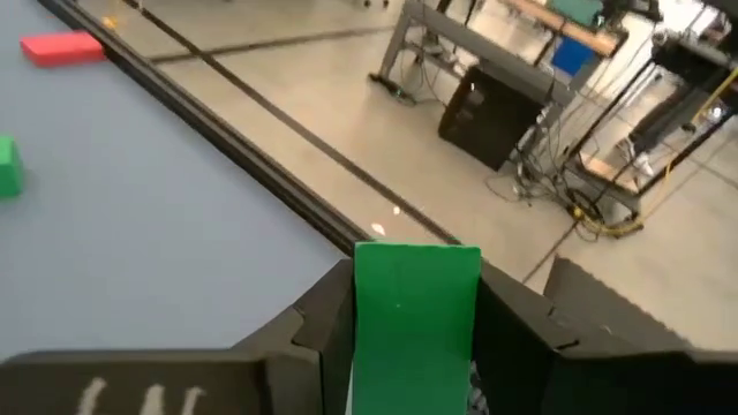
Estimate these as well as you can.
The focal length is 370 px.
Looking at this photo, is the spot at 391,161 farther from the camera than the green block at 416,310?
yes
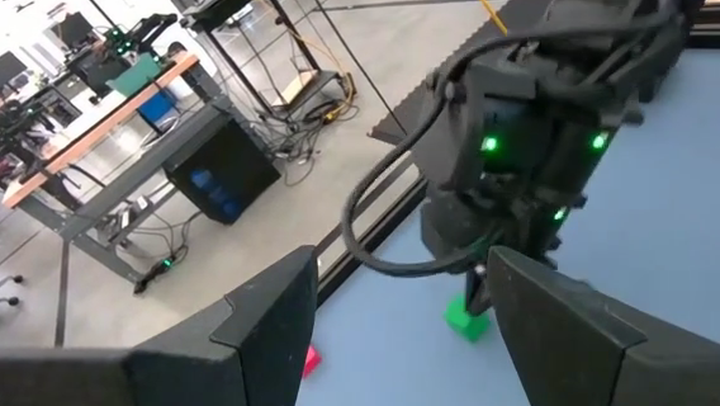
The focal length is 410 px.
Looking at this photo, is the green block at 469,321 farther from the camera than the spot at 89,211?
no
